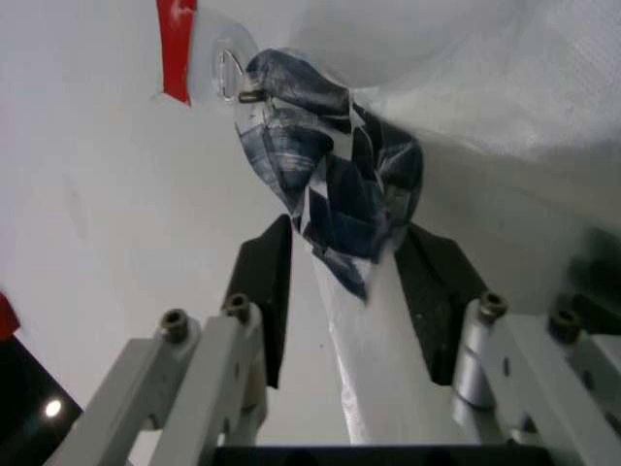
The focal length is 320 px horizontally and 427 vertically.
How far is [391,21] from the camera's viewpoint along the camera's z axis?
0.432 ft

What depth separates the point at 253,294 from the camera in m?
0.098

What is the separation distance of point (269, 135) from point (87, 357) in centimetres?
59.3

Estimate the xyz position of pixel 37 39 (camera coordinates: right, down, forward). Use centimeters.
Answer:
(-23.7, -13.0, 27.3)

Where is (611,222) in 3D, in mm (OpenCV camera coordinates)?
(109, -4, 112)

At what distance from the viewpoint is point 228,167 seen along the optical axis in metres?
0.214

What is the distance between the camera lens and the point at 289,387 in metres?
0.276

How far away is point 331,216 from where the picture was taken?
0.130 metres

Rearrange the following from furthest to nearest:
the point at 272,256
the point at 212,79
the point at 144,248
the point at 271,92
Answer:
the point at 144,248
the point at 212,79
the point at 271,92
the point at 272,256

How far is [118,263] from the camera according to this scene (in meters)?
0.360

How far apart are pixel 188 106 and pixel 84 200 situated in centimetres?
21.3

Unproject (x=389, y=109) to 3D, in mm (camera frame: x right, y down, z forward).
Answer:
(32, -38, 125)

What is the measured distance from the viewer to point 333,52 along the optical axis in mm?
149

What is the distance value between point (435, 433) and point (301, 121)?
0.160 m

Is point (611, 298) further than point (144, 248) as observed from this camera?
No

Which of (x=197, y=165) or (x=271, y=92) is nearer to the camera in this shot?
(x=271, y=92)

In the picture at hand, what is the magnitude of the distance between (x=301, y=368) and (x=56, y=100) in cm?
29.5

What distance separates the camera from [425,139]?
0.129m

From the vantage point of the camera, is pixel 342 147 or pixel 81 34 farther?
pixel 81 34

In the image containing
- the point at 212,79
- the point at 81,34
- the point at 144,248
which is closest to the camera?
the point at 212,79

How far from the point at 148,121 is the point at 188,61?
0.065m

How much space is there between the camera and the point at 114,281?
0.381 metres

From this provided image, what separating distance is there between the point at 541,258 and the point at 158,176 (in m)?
0.258
